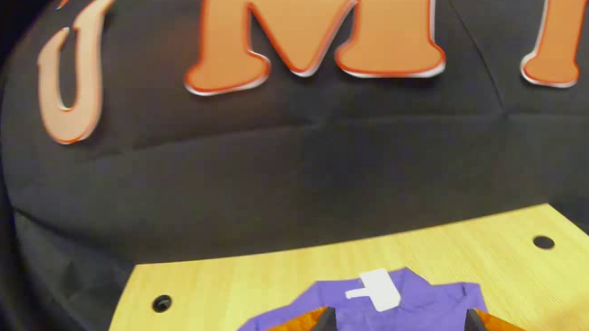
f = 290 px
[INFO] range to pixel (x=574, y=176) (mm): 465
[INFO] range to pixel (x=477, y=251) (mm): 495
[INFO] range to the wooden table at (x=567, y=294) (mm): 299
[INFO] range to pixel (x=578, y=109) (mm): 376
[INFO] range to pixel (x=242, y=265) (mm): 647
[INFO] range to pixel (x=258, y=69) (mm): 408
